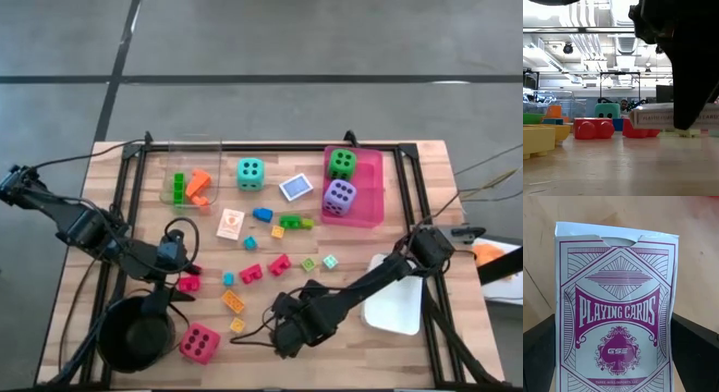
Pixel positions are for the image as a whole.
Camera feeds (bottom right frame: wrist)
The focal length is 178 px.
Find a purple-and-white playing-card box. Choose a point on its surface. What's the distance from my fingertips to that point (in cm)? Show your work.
Where the fingertips would meet: pixel (616, 322), depth: about 10.9 cm
Purple-and-white playing-card box: pixel (615, 305), depth: about 8.5 cm
Forward = object depth - fingertip depth = 8.5 - 10.9 = -2.4 cm
Right of the fingertips: about -0.2 cm
Down from the fingertips: about -1.3 cm
Distance = sqrt(forward^2 + right^2 + down^2) = sqrt((-2.4)^2 + (-0.2)^2 + (-1.3)^2) = 2.7 cm
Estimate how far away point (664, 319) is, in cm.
8.9
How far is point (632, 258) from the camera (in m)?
0.08
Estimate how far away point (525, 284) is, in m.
0.13
